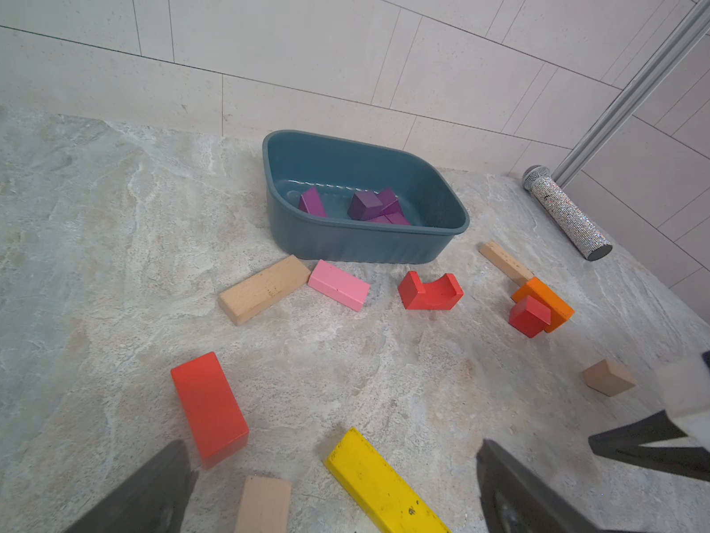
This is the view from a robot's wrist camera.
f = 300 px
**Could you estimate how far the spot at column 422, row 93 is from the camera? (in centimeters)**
Its depth is about 53.6cm.

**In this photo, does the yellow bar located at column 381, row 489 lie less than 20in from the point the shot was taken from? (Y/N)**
Y.

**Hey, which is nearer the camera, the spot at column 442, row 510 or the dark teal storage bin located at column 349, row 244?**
The spot at column 442, row 510 sits closer.

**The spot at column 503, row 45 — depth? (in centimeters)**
I'd estimate 52.1cm.

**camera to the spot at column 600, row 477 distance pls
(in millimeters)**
288mm, roughly.

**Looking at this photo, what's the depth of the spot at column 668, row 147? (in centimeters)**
Somewhere near 66.0cm.

